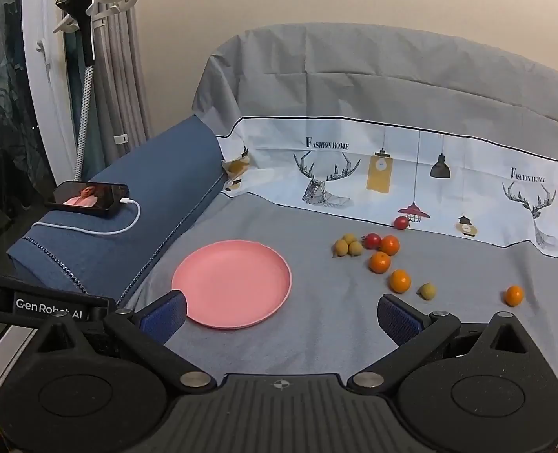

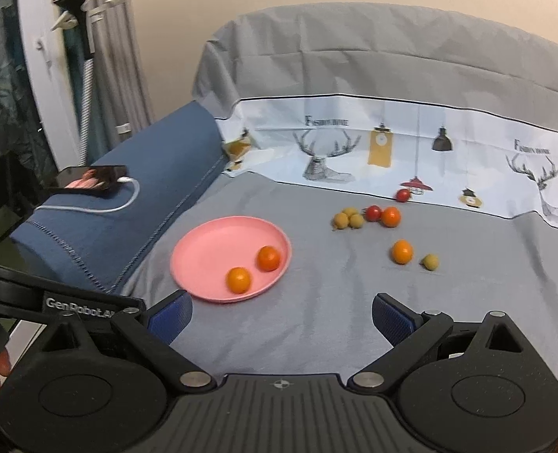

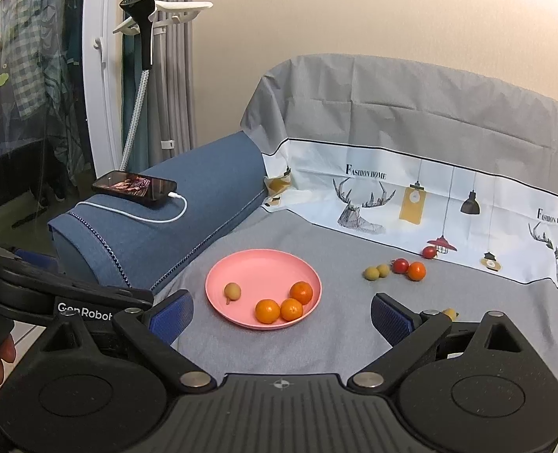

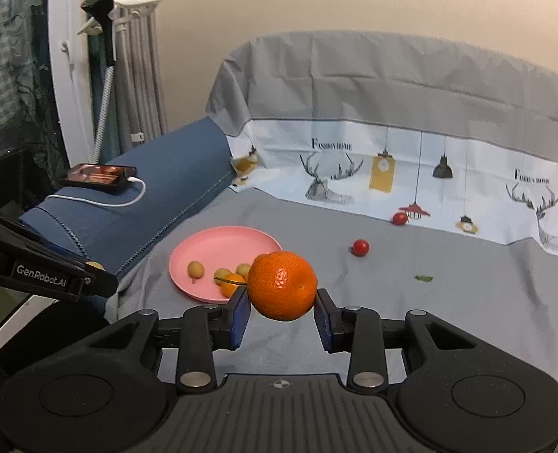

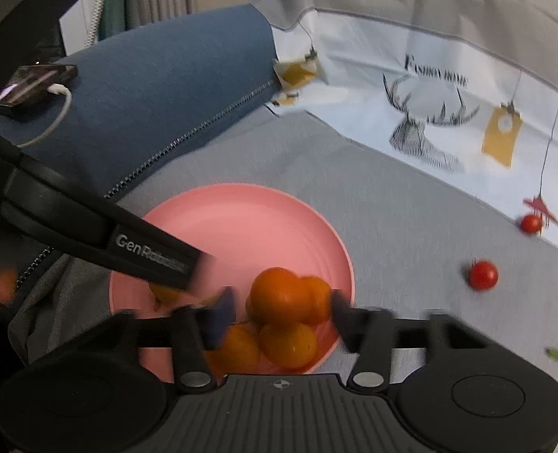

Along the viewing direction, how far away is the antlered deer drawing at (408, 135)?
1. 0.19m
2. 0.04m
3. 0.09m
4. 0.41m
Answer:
4.
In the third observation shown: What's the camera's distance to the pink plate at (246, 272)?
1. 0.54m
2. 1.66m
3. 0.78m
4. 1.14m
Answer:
1.
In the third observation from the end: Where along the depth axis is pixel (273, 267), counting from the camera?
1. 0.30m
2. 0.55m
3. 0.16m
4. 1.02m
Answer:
2.
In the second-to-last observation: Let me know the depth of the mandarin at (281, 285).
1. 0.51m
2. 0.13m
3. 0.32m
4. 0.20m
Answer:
2.
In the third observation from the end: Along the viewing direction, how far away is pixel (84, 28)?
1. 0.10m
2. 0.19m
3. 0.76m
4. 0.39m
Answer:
3.
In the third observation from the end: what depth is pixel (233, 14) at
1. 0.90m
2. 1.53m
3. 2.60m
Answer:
1.
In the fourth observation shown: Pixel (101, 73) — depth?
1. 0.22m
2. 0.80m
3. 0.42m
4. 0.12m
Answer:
2.
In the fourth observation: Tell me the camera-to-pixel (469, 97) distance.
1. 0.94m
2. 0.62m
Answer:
2.
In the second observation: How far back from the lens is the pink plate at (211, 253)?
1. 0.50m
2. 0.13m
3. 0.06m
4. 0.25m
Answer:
1.
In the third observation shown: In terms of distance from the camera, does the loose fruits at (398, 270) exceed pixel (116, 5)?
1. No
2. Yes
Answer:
1.
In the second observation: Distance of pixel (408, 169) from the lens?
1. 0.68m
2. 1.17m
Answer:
1.
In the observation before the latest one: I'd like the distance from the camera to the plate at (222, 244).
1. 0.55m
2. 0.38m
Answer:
1.
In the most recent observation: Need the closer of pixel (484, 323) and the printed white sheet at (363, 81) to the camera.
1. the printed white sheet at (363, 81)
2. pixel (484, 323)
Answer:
2.
